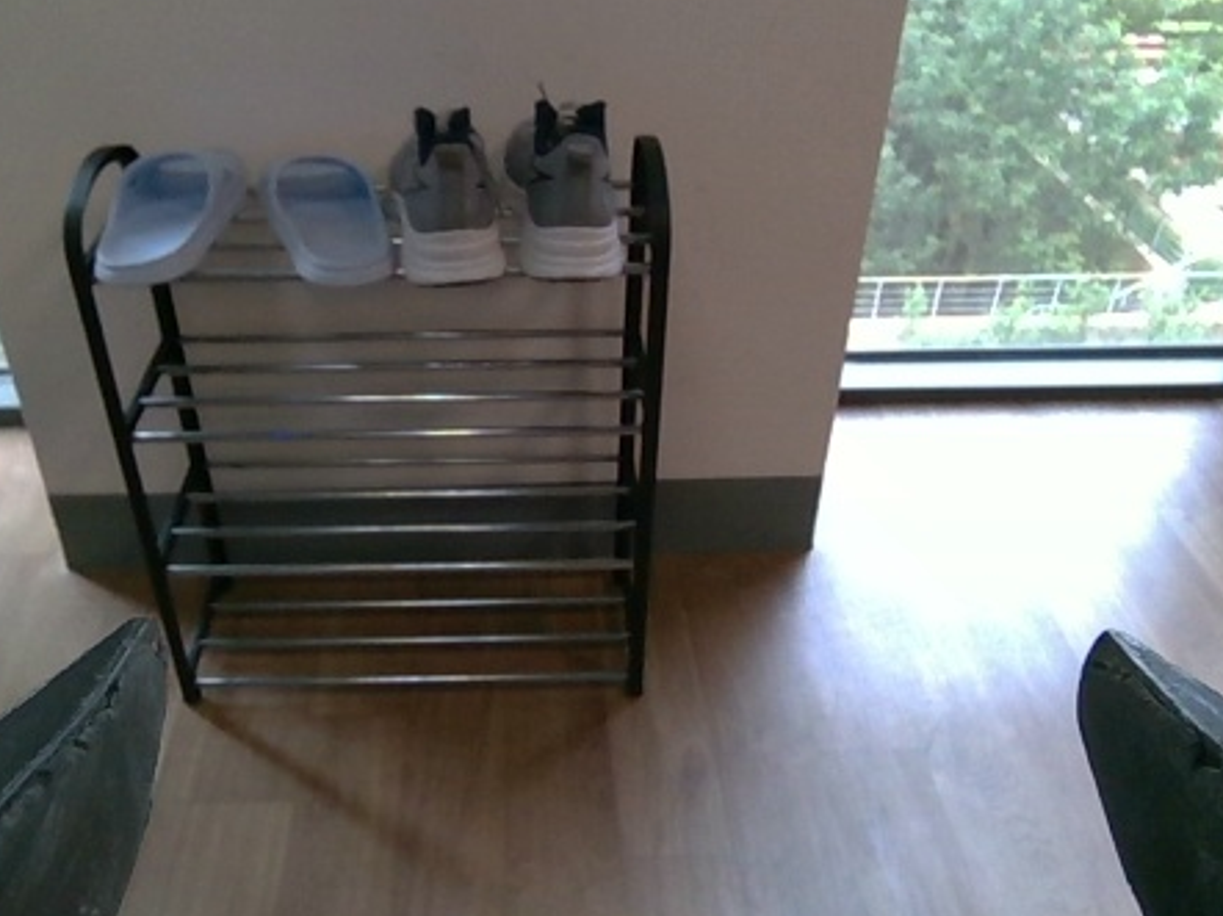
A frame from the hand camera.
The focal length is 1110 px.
Work out how long the grey knit white-soled sneaker at 438,178 is. (Unit: cm) Leave out the unit.
14.9
The grey knit white-soled sneaker at 438,178: how wide? (Unit: cm) Leave out the unit.
8.6
How far back from the lens is the grey knit white-soled sneaker at 438,178? (Unit: cm) Leave out the unit.
94.8
